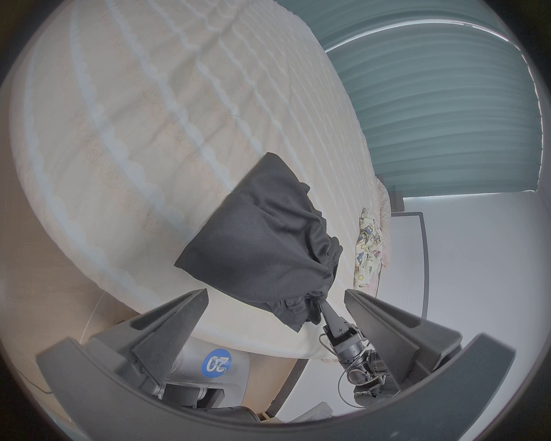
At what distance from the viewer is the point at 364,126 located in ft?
3.950

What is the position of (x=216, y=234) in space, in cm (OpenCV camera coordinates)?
(-6.0, 1.4, 14.5)

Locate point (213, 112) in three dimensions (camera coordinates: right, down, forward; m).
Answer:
(-0.077, -0.134, 0.152)

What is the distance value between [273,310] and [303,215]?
152 millimetres

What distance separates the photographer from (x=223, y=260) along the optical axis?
149 millimetres

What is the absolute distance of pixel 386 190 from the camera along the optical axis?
3.990 ft

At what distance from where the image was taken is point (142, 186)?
0.339 feet

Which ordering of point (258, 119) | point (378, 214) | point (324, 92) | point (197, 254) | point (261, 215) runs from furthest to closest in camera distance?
1. point (378, 214)
2. point (324, 92)
3. point (258, 119)
4. point (261, 215)
5. point (197, 254)

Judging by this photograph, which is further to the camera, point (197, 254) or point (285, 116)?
point (285, 116)

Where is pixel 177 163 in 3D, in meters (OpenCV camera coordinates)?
(-0.097, -0.057, 0.127)

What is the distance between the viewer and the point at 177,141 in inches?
4.92

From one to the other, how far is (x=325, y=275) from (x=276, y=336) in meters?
0.142

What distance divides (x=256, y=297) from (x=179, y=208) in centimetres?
13.5

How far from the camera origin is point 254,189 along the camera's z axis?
0.175m

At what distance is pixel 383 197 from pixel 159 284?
5.081ft

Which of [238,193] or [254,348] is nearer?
[238,193]

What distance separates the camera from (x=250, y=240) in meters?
0.169

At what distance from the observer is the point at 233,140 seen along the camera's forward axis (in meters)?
0.174

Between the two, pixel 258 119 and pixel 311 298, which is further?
pixel 311 298

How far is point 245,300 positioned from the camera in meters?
0.166

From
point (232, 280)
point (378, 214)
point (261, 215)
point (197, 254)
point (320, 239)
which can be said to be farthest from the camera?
point (378, 214)

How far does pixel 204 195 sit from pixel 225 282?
9.6 cm

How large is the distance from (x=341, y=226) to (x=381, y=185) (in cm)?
121.4
